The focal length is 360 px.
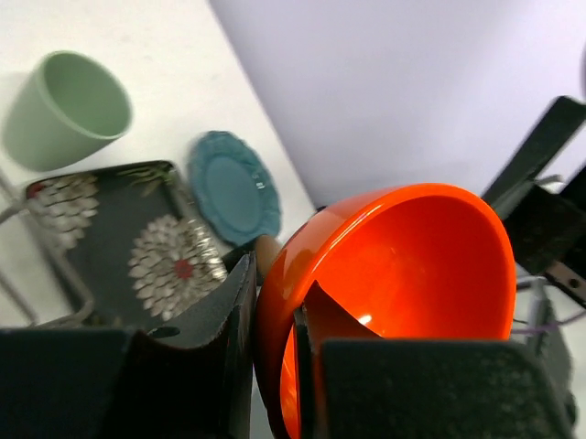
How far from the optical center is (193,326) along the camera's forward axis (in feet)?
0.26

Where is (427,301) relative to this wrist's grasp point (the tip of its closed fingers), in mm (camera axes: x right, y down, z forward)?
(66, 18, 9)

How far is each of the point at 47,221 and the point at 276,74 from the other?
0.59m

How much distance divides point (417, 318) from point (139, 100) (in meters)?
0.47

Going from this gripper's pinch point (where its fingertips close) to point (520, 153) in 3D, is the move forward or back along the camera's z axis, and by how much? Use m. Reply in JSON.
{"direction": "forward", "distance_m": 0.064}

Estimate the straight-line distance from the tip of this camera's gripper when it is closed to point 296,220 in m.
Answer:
0.59

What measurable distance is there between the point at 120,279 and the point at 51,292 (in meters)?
0.06

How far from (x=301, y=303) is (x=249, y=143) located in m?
0.62

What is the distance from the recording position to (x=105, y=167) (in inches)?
14.90

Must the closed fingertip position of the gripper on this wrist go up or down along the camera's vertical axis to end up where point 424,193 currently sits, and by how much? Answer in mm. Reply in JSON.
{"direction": "up", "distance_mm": 26}

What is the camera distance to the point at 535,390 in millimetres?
30

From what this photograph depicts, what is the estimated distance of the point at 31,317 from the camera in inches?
11.87

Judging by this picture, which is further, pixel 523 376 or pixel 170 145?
pixel 170 145

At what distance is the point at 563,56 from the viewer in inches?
23.36

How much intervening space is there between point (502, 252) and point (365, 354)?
0.13 meters

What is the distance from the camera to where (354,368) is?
3.1cm

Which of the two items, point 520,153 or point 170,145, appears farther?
point 170,145

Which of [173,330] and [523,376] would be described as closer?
[523,376]

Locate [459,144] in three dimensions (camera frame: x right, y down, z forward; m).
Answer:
(0.332, -0.153, 0.706)

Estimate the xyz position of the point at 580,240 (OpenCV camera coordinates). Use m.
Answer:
(0.182, 0.011, 0.224)

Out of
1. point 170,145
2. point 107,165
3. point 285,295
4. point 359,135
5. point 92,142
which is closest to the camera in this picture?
point 285,295

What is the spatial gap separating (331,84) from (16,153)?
58.6cm

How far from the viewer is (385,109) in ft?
2.39

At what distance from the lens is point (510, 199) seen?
208mm

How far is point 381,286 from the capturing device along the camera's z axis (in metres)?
0.16

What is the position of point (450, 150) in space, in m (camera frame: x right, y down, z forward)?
(0.318, -0.144, 0.717)

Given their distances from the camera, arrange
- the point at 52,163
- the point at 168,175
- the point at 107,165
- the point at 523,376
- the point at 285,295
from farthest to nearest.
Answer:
the point at 168,175 → the point at 107,165 → the point at 52,163 → the point at 285,295 → the point at 523,376
